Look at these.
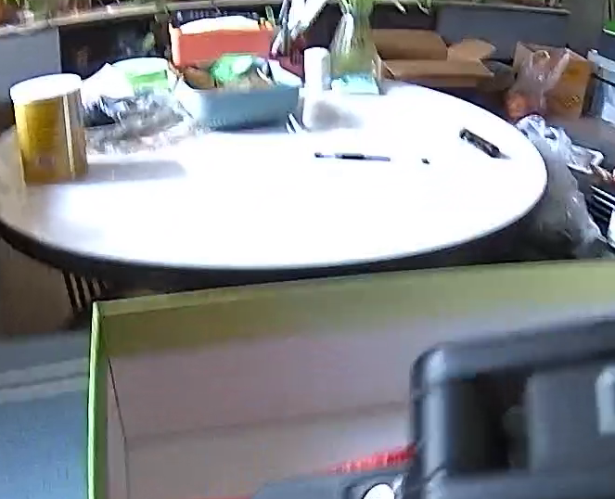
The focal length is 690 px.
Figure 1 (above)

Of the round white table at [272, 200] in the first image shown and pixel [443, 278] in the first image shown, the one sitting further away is the round white table at [272, 200] in the first image shown.
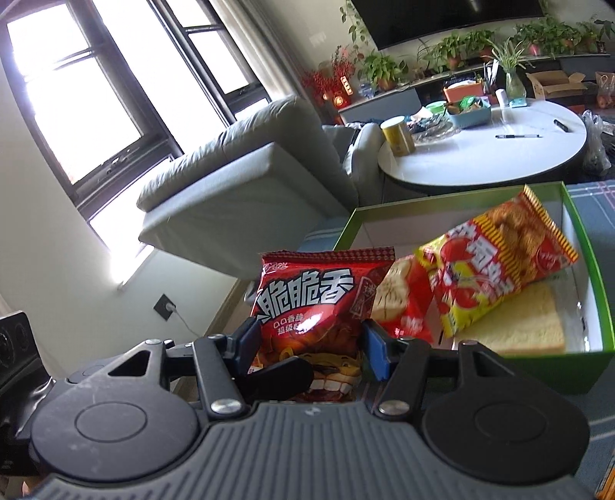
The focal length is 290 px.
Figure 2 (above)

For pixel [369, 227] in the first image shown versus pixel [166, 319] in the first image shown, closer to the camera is pixel [166, 319] in the first image shown.
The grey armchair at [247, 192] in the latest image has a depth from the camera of 53.1 cm.
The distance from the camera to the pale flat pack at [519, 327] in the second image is 18.4 cm.
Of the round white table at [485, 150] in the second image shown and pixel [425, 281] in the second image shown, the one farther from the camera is the round white table at [485, 150] in the second image shown.
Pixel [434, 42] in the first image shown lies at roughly 240.5 cm from the camera.
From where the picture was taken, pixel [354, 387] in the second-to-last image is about 28.7 cm away.
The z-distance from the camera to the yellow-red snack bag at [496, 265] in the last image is 20.1 cm.
